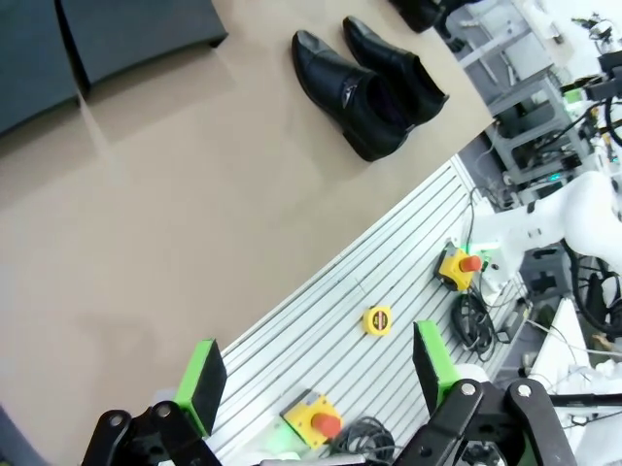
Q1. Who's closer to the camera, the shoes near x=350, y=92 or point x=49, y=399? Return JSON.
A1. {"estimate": "point x=49, y=399"}

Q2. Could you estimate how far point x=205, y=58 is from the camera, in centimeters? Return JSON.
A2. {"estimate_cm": 48.9}

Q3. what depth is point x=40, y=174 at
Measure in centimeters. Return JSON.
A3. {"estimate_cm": 34.5}

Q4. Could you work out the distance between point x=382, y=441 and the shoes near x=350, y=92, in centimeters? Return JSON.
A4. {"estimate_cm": 65.3}

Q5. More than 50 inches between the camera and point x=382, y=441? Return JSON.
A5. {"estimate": false}

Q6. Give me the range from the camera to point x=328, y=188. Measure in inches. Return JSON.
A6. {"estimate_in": 21.6}

